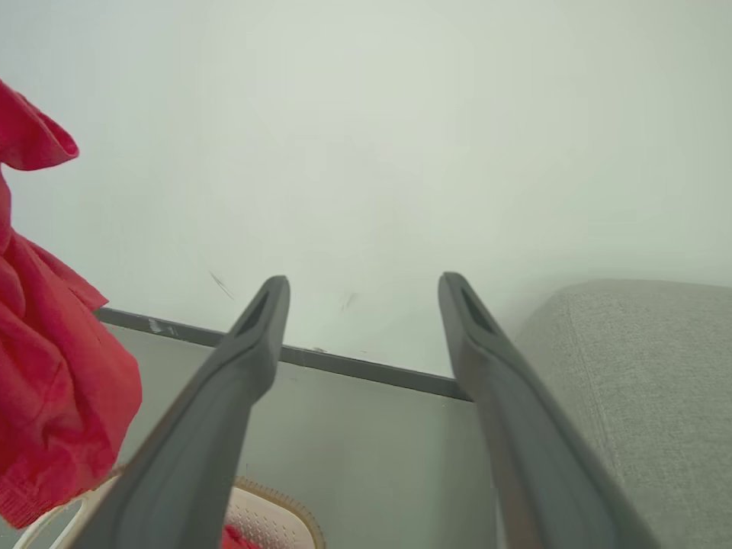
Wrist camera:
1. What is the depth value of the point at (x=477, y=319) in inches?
approx. 3.6 inches
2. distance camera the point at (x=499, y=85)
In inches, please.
approx. 15.5 inches
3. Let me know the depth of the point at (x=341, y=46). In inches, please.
approx. 16.2 inches
